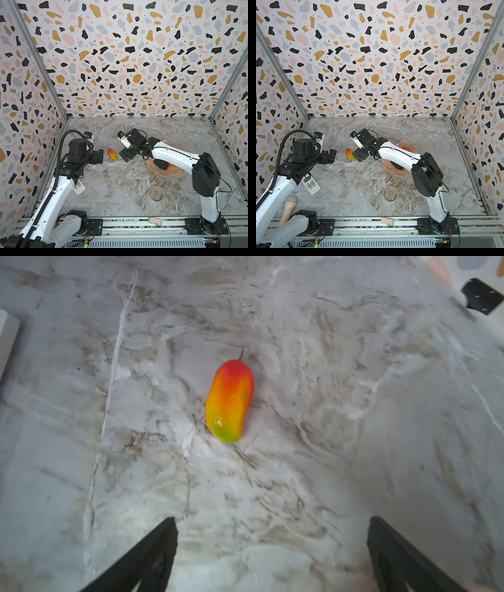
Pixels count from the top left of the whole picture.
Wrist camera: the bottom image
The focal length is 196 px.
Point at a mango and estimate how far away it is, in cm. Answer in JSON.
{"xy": [230, 400], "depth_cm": 18.9}
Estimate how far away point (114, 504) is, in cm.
19.9
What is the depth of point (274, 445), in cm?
22.7
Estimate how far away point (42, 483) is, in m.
0.197
